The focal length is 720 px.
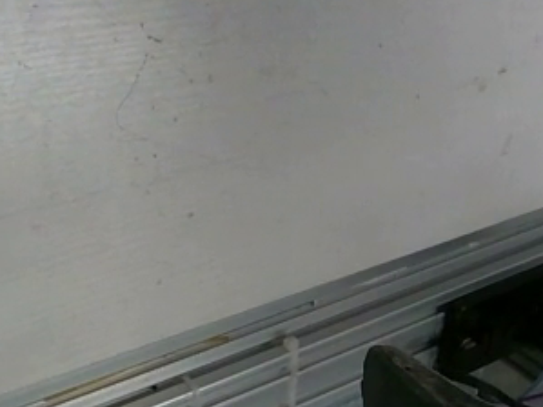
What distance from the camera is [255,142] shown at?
34.9 cm

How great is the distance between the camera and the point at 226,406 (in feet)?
1.390

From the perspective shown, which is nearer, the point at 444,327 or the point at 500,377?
the point at 444,327

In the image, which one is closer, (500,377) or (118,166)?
(118,166)

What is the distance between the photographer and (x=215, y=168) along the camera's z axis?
1.121ft

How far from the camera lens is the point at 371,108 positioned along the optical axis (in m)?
0.382

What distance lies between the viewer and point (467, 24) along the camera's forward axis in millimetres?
397

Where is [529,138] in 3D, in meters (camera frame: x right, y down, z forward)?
(0.159, -0.039, 0.470)

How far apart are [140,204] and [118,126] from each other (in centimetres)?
4.0

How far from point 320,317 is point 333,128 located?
123 millimetres

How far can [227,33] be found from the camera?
1.039ft

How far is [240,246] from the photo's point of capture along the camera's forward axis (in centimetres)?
37.1

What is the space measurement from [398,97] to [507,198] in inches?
5.44

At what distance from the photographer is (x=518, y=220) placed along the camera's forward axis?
19.81 inches

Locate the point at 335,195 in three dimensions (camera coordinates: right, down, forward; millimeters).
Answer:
(33, -4, 394)

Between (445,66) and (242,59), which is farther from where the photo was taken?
(445,66)

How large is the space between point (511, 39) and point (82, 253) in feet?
0.868

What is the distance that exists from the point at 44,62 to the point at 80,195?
60 millimetres

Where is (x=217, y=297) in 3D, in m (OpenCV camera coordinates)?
(-0.029, 0.050, 0.376)

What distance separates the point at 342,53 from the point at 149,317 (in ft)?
0.525

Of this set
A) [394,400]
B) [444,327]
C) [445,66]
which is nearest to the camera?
[394,400]

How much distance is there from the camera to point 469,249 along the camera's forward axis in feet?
1.603

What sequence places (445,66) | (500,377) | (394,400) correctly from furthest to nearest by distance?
1. (500,377)
2. (445,66)
3. (394,400)
